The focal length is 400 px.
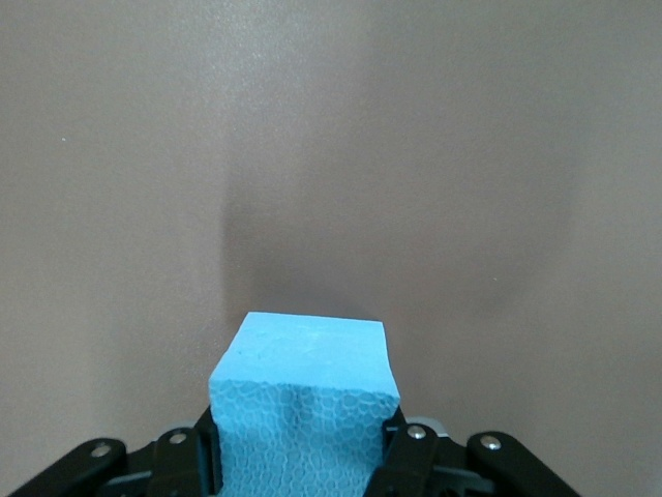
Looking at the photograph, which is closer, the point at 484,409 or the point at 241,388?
the point at 241,388

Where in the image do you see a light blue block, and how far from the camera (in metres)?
(305, 414), 0.119 metres

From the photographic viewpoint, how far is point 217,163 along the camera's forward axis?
16.7 centimetres

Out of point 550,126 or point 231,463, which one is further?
point 550,126

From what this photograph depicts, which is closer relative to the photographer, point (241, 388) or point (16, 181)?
point (241, 388)

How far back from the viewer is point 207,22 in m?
0.157

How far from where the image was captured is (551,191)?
0.554 feet

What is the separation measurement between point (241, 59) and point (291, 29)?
0.075 ft

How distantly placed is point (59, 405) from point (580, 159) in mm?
256

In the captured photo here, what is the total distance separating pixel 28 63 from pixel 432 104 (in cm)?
16.4

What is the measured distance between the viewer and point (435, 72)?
160 mm

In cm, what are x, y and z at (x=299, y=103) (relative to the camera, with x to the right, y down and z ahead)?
(-1.4, -6.0, 16.2)

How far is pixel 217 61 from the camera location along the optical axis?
15.9cm

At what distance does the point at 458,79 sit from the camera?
6.33 inches

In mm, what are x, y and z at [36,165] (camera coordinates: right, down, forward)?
(-125, -36, 167)

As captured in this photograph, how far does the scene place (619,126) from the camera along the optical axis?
0.538 feet

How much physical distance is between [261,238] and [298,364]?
0.206 ft

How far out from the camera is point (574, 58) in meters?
0.159
